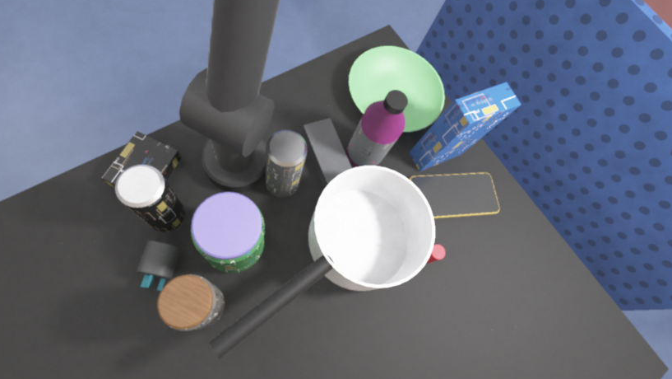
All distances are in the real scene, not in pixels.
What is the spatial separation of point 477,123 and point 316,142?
24.7cm

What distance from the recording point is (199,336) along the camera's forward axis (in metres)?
0.505

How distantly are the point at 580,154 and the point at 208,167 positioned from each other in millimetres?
723

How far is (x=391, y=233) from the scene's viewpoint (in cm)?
60.2

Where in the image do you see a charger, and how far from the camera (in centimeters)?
[158,263], 48.8 centimeters

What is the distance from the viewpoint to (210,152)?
21.94 inches

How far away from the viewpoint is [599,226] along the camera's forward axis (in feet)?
2.655

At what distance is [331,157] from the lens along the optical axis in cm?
60.1

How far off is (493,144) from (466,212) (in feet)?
1.261

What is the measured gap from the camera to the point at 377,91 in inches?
27.12

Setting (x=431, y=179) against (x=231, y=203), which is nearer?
(x=231, y=203)

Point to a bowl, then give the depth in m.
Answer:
(401, 76), 0.709 m

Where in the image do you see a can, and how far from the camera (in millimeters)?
(150, 198), 423 millimeters

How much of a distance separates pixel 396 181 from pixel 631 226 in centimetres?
54.8

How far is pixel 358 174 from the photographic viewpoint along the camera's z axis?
0.547m

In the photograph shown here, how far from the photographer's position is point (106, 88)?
1.505 meters

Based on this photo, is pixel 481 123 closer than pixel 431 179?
Yes

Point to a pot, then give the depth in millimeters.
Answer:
(359, 240), 588 millimeters

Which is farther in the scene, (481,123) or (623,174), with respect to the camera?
(623,174)

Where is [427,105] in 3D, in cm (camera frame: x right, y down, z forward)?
(17.0, -15.7, 68.7)

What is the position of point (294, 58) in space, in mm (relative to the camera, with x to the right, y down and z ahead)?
(-192, -610, 1724)
